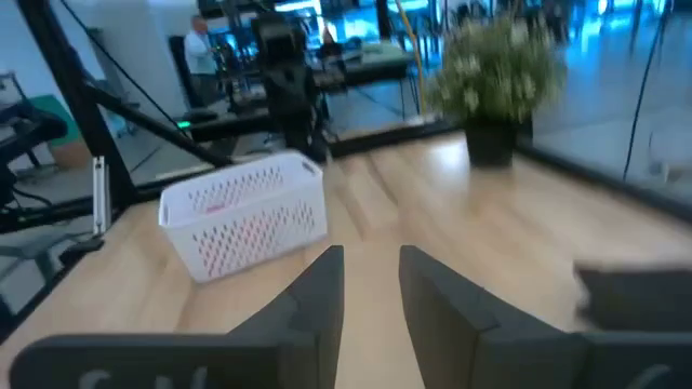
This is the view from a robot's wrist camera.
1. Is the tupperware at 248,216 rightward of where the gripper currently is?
No
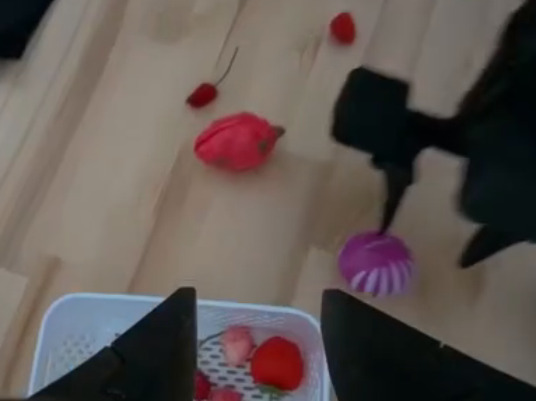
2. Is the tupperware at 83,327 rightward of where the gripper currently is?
No
